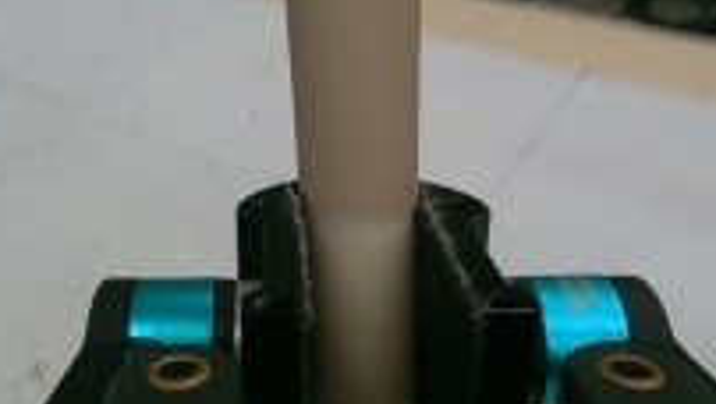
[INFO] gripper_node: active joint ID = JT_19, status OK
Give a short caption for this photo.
Black-and-teal gripper holding a pale rod

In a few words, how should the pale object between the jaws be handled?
Grip firmly and keep it straight

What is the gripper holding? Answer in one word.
Rod

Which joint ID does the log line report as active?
The log line reports the active joint ID as JT_19.

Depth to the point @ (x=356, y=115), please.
~8.7 centimetres.

